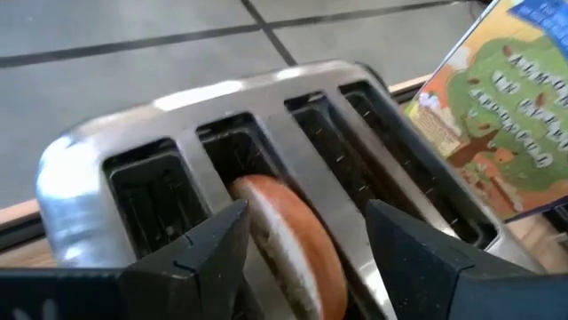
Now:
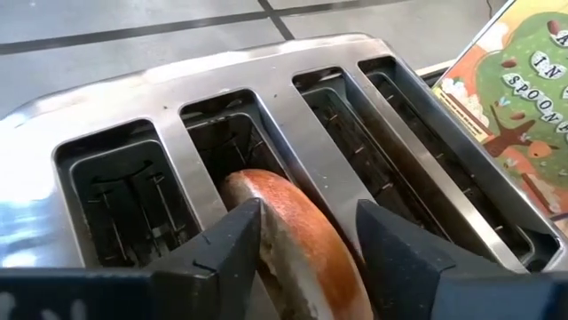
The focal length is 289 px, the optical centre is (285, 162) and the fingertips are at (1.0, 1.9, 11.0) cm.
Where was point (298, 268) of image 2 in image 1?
[292, 253]
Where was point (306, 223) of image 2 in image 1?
[298, 218]
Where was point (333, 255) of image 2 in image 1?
[320, 244]
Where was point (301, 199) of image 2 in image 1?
[291, 198]
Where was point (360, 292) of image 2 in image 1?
[339, 275]
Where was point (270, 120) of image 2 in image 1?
[265, 136]
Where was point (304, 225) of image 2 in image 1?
[296, 220]
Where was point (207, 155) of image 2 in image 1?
[214, 163]
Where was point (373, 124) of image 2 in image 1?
[351, 138]
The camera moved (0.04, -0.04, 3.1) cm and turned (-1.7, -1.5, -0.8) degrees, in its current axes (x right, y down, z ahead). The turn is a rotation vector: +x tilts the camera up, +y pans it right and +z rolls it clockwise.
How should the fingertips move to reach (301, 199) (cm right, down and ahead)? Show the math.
Same point in image 1: (291, 198)
Lens distortion: small
Without the rotation = (291, 198) rotated by (1.7, 1.5, 0.8) degrees = (298, 189)
Disparity in y = 189 - 199 = -10 px
Pixels from centre = 189 - 162 = 27 px
Depth = (focal length · move down - pixels from centre · move ahead) / disparity = (289 · (-0.04) - 27 · 3.1) / (-10) = (-11.56 - 83.7) / (-10) = -95.26 / (-10) = 9.5 cm
Right of the camera = (x - centre x) · depth / focal length = (301 - 285) · 9.5 / 289 = 0.5 cm
Down from the camera = (y - centre y) · depth / focal length = (199 - 162) · 9.5 / 289 = 1.2 cm
Offset = (right, down, depth) - fingertips = (0.5, 1.2, 9.5) - (1.0, 1.9, 11.0) = (-0.5, -0.7, -1.5) cm
Would closing now pinch that exact spot? maybe
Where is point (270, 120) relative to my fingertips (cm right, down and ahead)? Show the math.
Same point in image 1: (265, 136)
Lens distortion: small
Without the rotation = (265, 136) rotated by (1.7, 1.5, 0.8) degrees = (273, 127)
Disparity in y = 127 - 120 = 7 px, too small to triangulate
Depth by eye ≈ 12.8 cm
Right of the camera = (x - centre x) · depth / focal length = (270 - 285) · 12.8 / 289 = -0.7 cm
Down from the camera = (y - centre y) · depth / focal length = (120 - 162) · 12.8 / 289 = -1.9 cm
Offset = (right, down, depth) - fingertips = (-0.7, -1.9, 12.8) - (1.0, 1.9, 11.0) = (-1.7, -3.8, 1.8) cm
Would closing now pinch that exact spot? no
